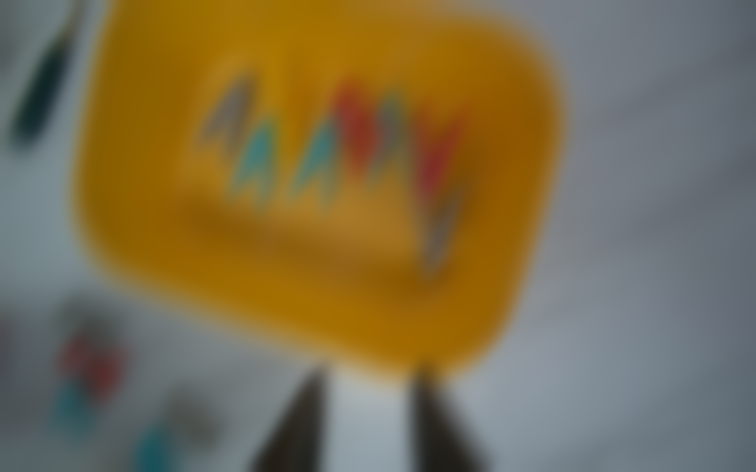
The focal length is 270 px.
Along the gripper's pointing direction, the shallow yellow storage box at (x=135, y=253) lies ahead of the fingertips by 8.8 cm.
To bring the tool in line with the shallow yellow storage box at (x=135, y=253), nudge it left.
